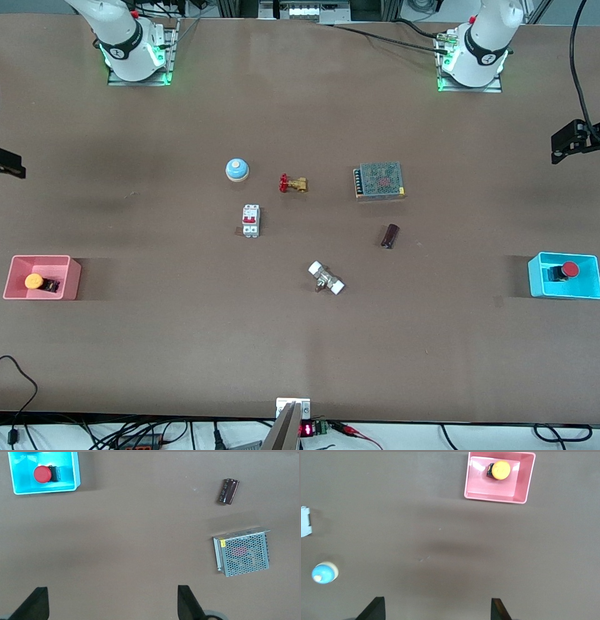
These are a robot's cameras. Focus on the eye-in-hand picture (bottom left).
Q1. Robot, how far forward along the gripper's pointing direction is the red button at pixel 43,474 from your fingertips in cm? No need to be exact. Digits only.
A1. 32

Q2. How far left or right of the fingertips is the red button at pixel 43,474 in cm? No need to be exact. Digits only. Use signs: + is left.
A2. 18

